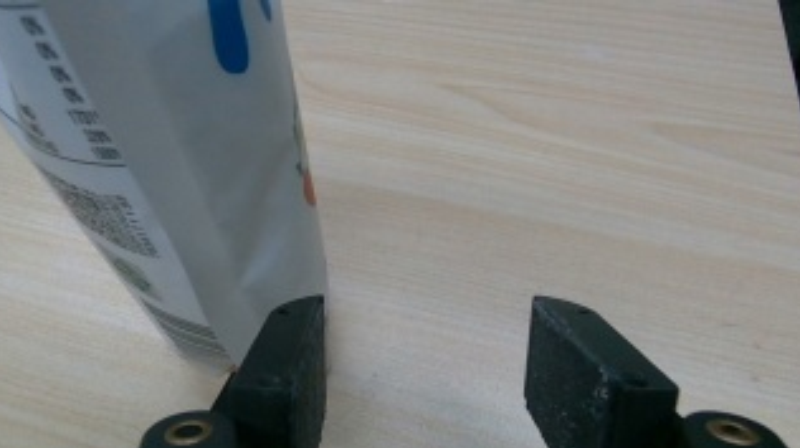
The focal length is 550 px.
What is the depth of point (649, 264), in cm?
17.9
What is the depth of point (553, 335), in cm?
8.9
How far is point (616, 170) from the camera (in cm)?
20.5
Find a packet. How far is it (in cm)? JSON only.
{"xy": [137, 89], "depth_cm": 6.9}
